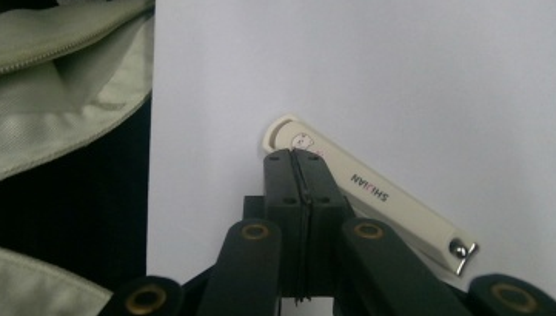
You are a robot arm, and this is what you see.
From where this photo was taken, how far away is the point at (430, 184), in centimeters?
11.1
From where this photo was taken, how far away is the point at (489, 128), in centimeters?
11.5
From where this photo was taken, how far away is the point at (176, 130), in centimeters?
12.1
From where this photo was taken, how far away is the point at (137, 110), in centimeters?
19.4
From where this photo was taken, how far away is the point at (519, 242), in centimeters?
10.6
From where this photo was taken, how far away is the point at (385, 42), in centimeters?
12.4
